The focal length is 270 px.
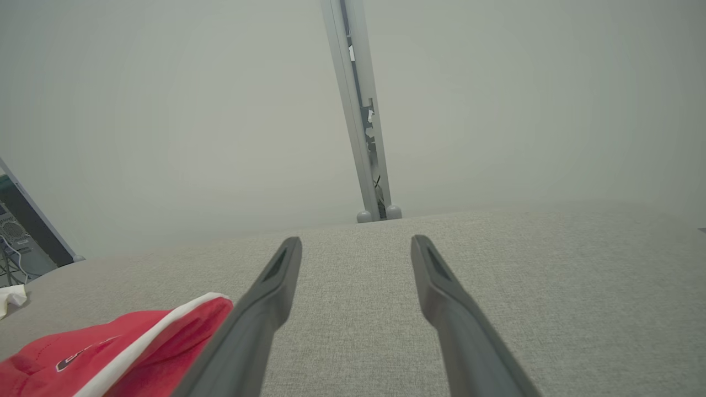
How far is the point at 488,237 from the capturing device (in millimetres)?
309

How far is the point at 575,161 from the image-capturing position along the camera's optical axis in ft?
1.92

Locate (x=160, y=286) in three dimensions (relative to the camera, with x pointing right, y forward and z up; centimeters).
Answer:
(-25.0, 34.7, -8.8)

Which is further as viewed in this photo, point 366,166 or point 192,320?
point 366,166

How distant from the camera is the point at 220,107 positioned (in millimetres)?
610

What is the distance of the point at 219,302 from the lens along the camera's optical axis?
0.24m

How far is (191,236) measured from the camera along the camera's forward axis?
785mm

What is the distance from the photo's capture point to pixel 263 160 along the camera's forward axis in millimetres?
662

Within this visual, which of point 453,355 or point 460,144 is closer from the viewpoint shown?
point 453,355

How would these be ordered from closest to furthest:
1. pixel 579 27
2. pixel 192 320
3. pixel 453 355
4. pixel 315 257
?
pixel 453 355 < pixel 192 320 < pixel 315 257 < pixel 579 27

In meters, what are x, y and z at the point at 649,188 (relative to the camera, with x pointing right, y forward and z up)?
(0.679, 0.591, 0.070)

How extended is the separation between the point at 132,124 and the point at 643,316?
92.6 centimetres

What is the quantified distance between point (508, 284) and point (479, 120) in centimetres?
44.5

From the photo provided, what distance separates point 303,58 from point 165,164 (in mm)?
444

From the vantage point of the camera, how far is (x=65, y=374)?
176 millimetres

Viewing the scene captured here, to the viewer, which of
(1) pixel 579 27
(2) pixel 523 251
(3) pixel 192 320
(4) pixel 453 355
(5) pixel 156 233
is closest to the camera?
(4) pixel 453 355

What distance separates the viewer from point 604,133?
55.1cm

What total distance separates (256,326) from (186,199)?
0.79m

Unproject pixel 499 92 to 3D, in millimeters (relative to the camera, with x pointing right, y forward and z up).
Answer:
(296, 542, 256)

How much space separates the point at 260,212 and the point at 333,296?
1.723ft

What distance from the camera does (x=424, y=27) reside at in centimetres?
50.6

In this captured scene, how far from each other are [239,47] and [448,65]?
1.396ft
